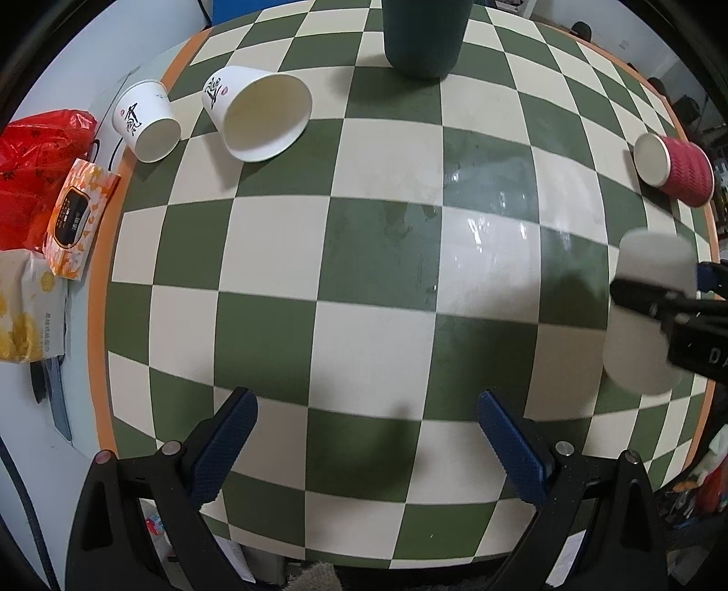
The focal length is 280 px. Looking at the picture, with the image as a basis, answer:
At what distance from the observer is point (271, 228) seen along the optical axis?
193 mm

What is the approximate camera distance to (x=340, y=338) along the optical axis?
18.8 centimetres

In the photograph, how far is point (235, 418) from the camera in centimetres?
8.7

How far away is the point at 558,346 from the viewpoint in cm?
17.7

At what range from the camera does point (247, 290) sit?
193mm

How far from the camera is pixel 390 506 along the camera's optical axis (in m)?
0.181

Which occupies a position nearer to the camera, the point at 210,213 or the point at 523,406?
the point at 523,406

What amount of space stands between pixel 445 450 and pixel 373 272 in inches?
5.52

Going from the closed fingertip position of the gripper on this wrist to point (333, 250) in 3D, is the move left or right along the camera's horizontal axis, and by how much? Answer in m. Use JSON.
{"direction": "left", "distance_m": 0.022}

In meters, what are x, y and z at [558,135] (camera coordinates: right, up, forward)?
(0.184, 0.165, 0.180)

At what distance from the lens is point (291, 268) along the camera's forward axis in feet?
0.629

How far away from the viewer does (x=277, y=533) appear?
7.30 inches

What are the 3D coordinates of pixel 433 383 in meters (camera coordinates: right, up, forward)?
(0.046, -0.052, 0.183)

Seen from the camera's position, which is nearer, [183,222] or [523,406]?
[523,406]

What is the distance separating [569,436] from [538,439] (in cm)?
17.2

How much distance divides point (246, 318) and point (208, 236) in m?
0.078

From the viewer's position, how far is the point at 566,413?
6.86 inches

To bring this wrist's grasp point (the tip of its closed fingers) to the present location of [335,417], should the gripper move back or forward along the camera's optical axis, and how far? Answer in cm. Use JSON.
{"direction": "forward", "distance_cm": 5.6}

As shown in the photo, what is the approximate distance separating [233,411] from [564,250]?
241 millimetres

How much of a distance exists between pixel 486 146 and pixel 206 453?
0.258 m

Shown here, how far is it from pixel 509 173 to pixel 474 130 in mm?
48

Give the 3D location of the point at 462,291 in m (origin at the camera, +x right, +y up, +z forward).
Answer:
(0.066, 0.012, 0.184)

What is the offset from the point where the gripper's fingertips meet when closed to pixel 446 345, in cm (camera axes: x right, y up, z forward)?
(5.5, 0.9, 5.3)

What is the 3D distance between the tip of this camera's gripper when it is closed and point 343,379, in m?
0.060
